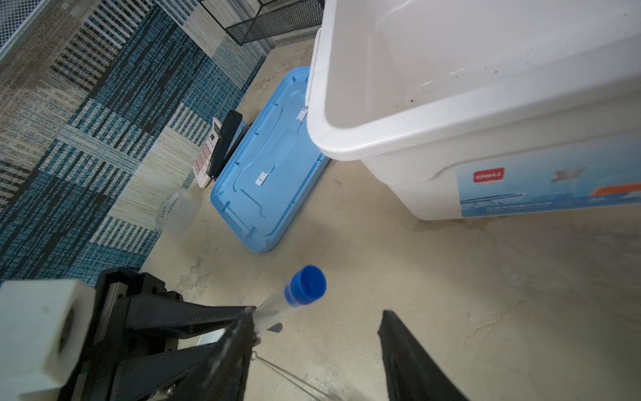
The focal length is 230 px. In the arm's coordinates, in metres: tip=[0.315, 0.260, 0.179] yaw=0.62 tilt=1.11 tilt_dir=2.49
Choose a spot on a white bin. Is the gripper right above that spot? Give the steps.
White bin: pixel (481, 101)
Going straight down, the gripper lands at: (405, 338)
Gap right in the picture ≈ 0.081 m
Gap up in the picture ≈ 0.064 m
Picture right, in the arm's axes = (cos(yaw), sin(yaw)) = (cos(0.62), sin(0.62)) = (0.814, 0.581)
Picture up, in the arm's axes = (-sin(yaw), cos(yaw)) = (-0.581, 0.814)
Move = gap right · picture right + gap up · picture up = 0.081 · (0.814, 0.581) + 0.064 · (-0.581, 0.814) = (0.029, 0.099) m
Goal = tip + move = (0.315, 0.260) + (0.029, 0.099) = (0.344, 0.359) m
Length of the move = √(0.029² + 0.099²) = 0.103 m
Lined up (within 0.02 m)? 0.103 ≥ 0.02, so no
